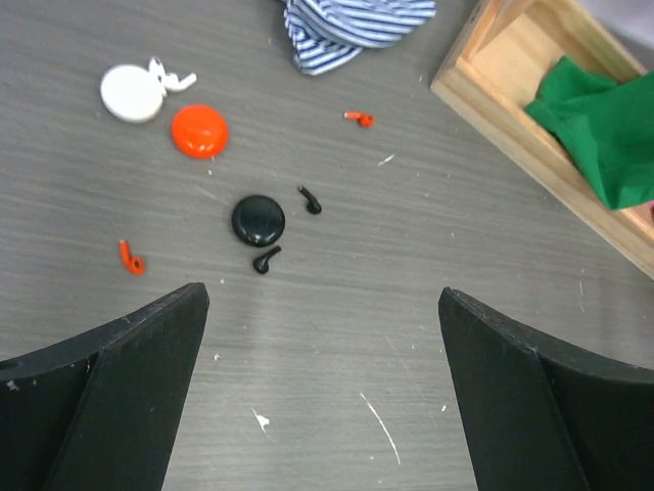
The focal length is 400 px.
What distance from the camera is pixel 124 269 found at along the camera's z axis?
33.0 cm

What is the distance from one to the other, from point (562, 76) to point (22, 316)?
666mm

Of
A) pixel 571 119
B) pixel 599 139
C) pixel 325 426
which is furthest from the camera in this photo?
pixel 599 139

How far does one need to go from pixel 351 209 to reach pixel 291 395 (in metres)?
0.190

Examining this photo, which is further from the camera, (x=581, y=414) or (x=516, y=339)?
(x=516, y=339)

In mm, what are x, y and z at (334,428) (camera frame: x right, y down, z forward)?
(7, 167, 368)

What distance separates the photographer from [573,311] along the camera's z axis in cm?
50.2

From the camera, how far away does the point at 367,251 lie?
41.3cm

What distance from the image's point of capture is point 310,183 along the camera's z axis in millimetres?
404

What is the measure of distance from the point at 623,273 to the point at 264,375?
509 millimetres

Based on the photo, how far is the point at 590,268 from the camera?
52.5 cm

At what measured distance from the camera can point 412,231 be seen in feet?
1.433

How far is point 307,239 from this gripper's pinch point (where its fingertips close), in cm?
24.4

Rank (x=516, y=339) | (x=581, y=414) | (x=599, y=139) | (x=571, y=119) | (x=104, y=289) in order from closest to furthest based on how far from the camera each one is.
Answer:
1. (x=581, y=414)
2. (x=516, y=339)
3. (x=104, y=289)
4. (x=571, y=119)
5. (x=599, y=139)

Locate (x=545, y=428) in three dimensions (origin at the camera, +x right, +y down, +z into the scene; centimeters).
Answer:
(4.3, 3.5, 7.8)

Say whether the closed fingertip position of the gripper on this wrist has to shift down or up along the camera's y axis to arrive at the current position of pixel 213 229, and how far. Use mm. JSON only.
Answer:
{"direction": "up", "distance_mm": 33}

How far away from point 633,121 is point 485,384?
0.570 m

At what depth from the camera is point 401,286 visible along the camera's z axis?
1.377 ft

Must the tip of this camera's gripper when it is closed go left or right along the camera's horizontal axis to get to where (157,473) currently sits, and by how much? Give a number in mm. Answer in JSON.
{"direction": "left", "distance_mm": 44}

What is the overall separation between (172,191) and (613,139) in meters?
0.543

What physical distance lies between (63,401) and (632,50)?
869mm

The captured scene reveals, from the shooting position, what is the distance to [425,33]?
1.628ft

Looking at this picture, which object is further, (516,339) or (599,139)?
(599,139)

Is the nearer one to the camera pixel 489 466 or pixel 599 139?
pixel 489 466

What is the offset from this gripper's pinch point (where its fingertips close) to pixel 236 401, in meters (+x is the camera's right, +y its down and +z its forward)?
(-0.076, 0.115, 0.193)

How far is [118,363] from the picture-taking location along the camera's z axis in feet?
0.281

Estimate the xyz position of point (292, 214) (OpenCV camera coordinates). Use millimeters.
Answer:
(-34, -32, 391)
